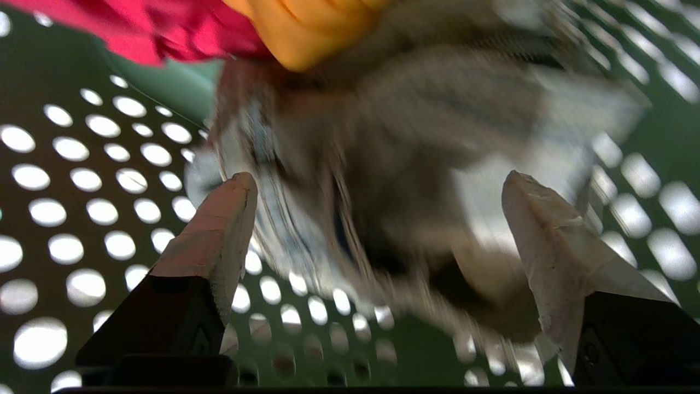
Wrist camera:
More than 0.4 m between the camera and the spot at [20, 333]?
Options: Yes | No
No

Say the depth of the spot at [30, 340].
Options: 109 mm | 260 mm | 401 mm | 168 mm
168 mm

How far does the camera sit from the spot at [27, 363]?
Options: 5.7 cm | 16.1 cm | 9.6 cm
16.1 cm

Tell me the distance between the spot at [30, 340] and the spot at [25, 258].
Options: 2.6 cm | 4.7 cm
4.7 cm

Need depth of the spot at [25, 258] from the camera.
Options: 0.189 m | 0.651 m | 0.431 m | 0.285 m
0.189 m

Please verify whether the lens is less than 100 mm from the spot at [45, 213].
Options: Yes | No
No

